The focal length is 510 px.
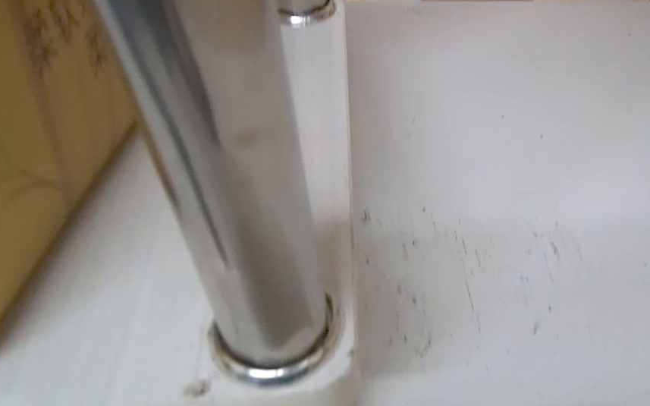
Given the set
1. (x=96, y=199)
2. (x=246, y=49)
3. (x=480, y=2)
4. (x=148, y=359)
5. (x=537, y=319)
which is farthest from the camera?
(x=480, y=2)

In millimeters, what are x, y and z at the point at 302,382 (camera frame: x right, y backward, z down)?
(-4, -112, 37)

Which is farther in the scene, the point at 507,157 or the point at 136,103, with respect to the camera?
the point at 507,157

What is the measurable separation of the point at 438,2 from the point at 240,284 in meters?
0.369

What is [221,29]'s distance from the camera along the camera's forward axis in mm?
74

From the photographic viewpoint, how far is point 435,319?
202mm

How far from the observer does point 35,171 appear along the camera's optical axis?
134mm

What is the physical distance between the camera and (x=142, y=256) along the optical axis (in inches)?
5.68

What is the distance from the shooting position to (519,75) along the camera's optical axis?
0.333m

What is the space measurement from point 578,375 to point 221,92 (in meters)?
0.168

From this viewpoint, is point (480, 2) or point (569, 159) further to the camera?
point (480, 2)

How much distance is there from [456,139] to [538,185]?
0.053 meters

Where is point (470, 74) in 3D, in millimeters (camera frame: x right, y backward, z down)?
(98, -334, -77)

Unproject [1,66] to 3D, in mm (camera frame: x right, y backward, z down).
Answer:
(-66, -126, -25)

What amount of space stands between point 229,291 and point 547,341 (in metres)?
0.144

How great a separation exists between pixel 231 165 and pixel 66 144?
0.262 feet

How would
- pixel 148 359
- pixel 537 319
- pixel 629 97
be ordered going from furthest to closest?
pixel 629 97
pixel 537 319
pixel 148 359

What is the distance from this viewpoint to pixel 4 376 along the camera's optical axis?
0.399 feet

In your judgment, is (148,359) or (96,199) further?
(96,199)

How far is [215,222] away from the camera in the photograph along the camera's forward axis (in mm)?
90

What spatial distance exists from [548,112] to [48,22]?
258mm

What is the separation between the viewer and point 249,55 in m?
0.078

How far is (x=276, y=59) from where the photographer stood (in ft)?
0.271
